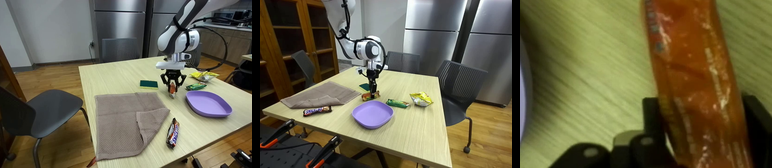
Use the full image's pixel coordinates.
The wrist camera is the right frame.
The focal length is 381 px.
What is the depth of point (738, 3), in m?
0.163
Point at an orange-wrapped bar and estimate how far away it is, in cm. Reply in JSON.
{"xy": [685, 28], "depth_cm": 13.9}
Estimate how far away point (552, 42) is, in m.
0.186
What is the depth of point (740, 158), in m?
0.142
